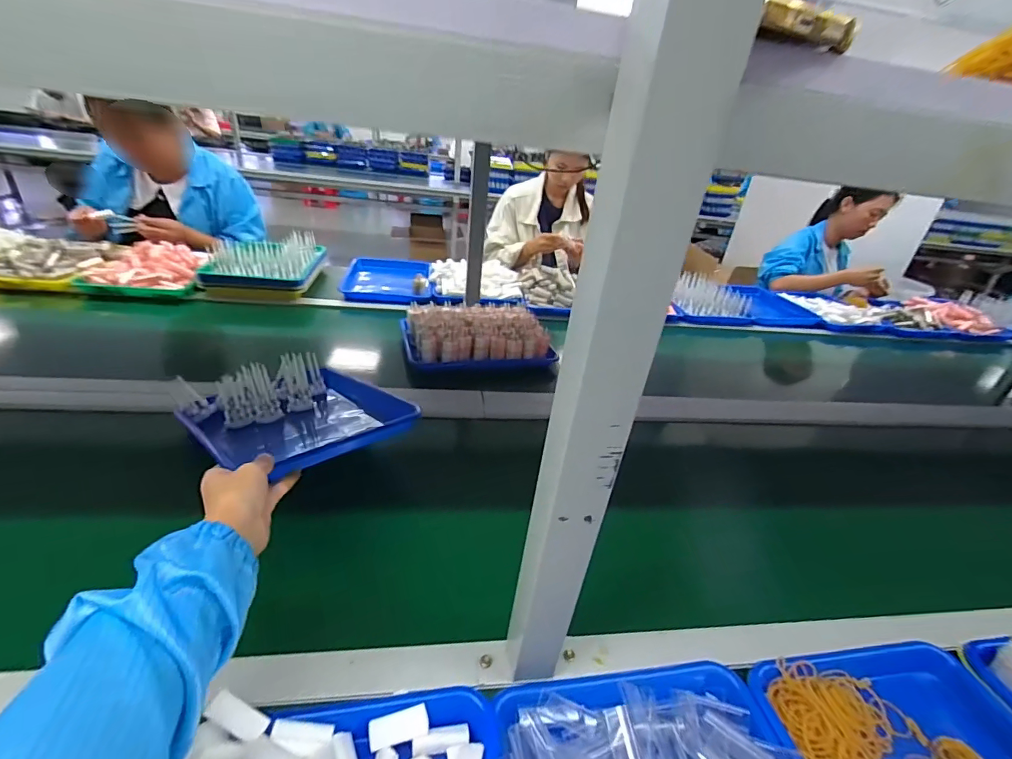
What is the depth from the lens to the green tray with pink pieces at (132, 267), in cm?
111.3
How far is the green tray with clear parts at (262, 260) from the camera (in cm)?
117.5
